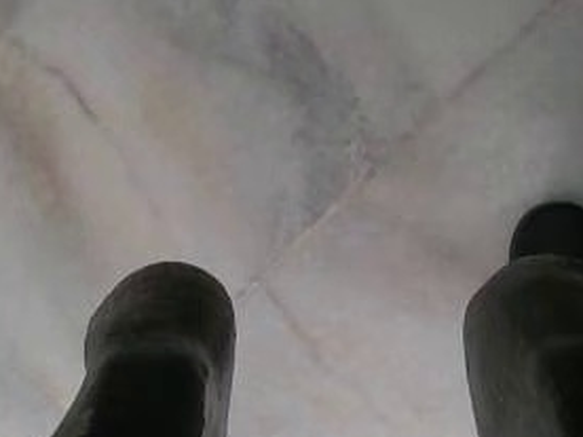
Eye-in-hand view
Tell me the distance from the viewpoint to pixel (469, 144). Use m.
Answer: 0.603
Quick sanity check: pixel (7, 368) more than 1 m out from the camera? (Y/N)
Answer: N
Please tell me the depth of pixel (305, 136) as seen from the camera. Use m.
Answer: 0.618
depth from camera for pixel (543, 195)
Use m.
Answer: 0.595
Estimate the real-world distance between pixel (305, 136) and pixel (543, 45). Use m.
Answer: 0.177
What depth does the camera see pixel (170, 248) at? Use m.
Answer: 0.643
What's the spatial distance between pixel (170, 248) and pixel (415, 283)? Use m.
Answer: 0.183
